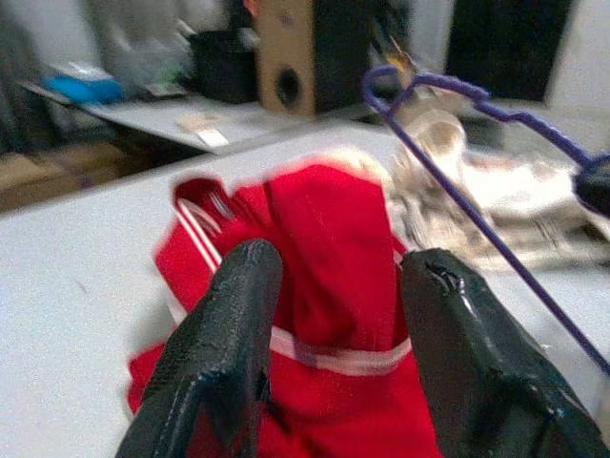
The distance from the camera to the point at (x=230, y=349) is 61 mm.
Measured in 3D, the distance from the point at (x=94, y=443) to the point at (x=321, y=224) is 217 mm.
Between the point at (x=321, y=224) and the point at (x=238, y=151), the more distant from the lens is the point at (x=238, y=151).
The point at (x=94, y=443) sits 255 mm from the camera.
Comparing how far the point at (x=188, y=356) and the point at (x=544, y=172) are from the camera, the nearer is the point at (x=188, y=356).
